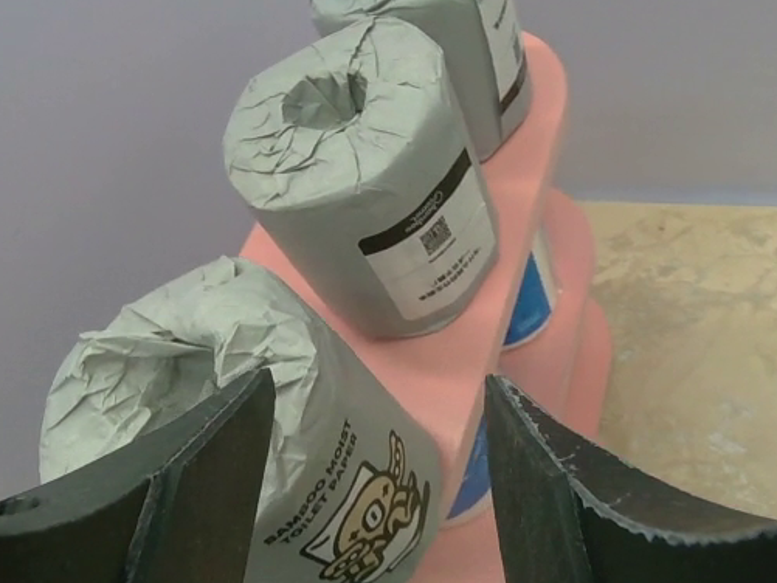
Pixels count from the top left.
**Moving your eyes upward from the bottom of the picture, which do you hit first: the grey paper-towel roll at (346, 520) or the grey cylindrical roll at (349, 157)?**
the grey paper-towel roll

**Looking from the bottom of the picture upward, is the grey cylindrical roll at (349, 157) seen earlier than the grey paper-towel roll at (346, 520)?**
no

